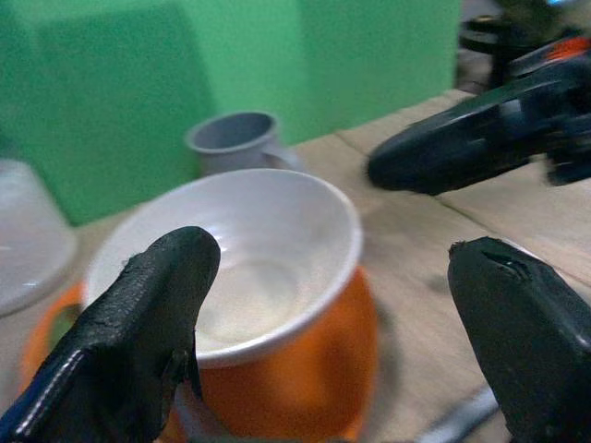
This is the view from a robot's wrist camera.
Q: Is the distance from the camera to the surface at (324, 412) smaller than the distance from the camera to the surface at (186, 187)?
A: Yes.
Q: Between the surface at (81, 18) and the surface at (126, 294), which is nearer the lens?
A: The surface at (126, 294).
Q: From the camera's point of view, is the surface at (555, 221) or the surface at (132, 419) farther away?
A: The surface at (555, 221).
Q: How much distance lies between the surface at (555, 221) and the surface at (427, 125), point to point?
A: Around 22.9cm.
